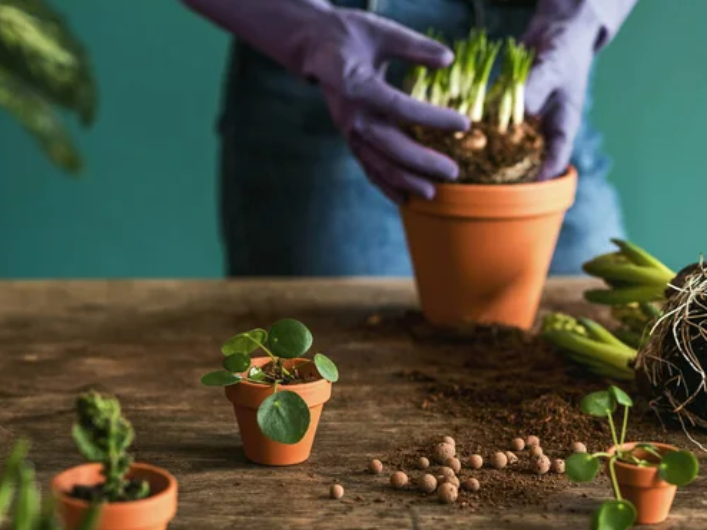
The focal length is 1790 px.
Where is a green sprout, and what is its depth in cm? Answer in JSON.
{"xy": [590, 464], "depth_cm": 128.6}
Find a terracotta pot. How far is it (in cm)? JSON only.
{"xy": [485, 248], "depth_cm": 164.7}
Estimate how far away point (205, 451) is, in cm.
139.0
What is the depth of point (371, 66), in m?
1.78
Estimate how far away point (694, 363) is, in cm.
139.3
